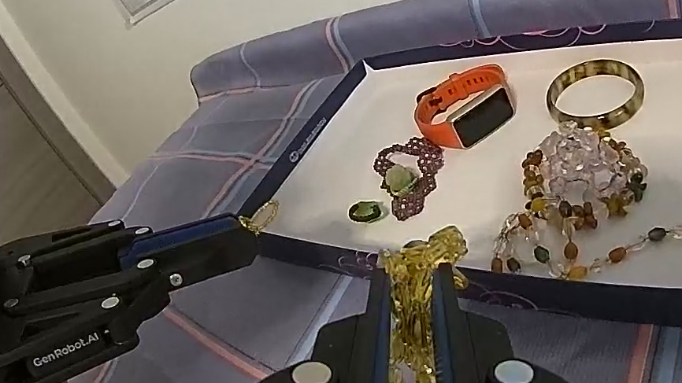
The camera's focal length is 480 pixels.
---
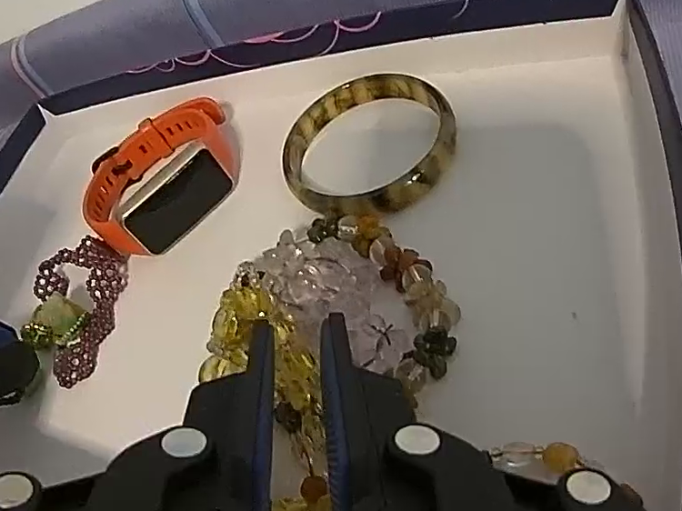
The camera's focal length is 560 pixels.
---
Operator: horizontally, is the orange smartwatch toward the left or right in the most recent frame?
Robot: left
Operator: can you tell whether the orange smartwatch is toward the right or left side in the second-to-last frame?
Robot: right
